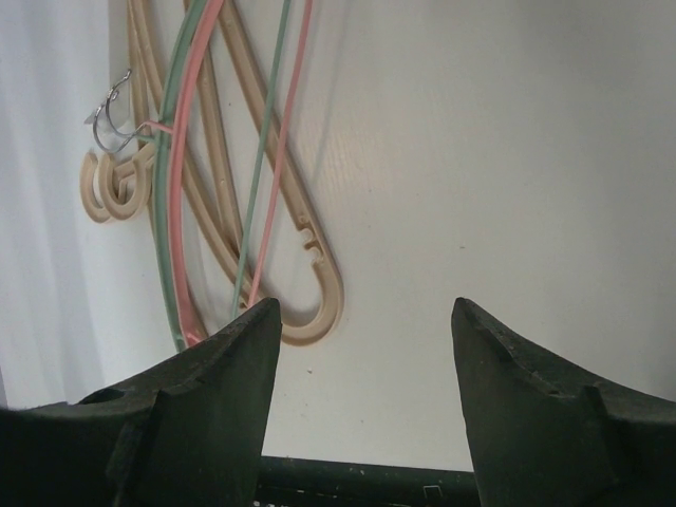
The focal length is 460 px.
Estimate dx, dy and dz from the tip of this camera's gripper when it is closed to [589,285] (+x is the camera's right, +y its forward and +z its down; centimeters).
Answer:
(12.2, 7.8, 0.0)

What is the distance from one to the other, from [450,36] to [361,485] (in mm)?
307

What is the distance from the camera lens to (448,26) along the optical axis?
0.844ft

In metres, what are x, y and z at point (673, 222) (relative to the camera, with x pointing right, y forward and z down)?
(0.159, 0.203, -0.015)

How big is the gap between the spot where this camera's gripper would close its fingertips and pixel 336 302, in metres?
0.172

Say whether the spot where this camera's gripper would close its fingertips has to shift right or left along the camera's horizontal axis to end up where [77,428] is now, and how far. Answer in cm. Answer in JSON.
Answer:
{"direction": "left", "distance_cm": 3.6}

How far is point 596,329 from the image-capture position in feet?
0.746

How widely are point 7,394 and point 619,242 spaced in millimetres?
793

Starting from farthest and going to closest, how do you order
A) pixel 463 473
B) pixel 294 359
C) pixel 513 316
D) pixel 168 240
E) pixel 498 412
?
pixel 168 240, pixel 294 359, pixel 463 473, pixel 513 316, pixel 498 412

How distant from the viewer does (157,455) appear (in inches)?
2.52

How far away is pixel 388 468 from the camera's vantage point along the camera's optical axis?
314mm

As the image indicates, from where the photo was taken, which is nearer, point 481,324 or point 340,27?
point 481,324

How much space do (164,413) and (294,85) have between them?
295mm

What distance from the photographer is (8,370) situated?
666mm

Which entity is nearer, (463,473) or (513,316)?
(513,316)

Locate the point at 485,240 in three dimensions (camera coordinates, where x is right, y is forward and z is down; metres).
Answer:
(0.085, 0.258, -0.008)

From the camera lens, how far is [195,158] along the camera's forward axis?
1.282 ft

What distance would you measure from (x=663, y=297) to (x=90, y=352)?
0.549 m

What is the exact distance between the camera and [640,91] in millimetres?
206

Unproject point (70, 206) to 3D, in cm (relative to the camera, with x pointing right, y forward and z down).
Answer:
(-29.4, 52.2, -5.2)

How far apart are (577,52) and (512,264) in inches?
4.49

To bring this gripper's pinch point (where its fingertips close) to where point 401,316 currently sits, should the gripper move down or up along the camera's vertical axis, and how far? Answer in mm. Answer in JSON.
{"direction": "down", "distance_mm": 24}

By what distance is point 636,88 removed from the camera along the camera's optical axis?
20.7cm

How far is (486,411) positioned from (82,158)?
516 millimetres

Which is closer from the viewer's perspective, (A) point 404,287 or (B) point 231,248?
(A) point 404,287

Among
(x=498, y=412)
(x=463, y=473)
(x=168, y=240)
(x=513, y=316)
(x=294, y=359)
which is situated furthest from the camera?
(x=168, y=240)

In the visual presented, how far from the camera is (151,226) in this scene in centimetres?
43.1
